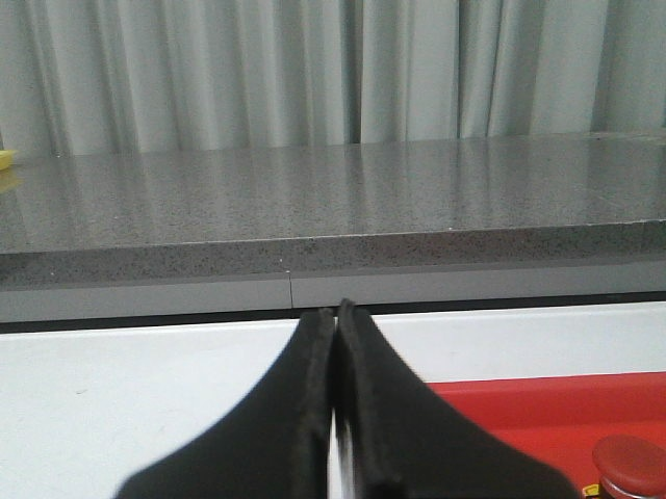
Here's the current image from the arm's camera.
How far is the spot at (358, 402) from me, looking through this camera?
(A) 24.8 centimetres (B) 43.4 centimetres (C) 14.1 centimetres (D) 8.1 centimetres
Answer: (D)
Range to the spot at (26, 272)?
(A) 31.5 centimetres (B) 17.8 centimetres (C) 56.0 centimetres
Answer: (C)
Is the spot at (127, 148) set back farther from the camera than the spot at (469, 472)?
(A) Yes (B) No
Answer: (A)
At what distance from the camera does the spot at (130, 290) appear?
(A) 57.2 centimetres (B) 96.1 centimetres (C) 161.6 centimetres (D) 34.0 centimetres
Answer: (A)
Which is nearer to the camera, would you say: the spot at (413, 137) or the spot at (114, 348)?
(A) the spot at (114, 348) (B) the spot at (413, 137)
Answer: (A)
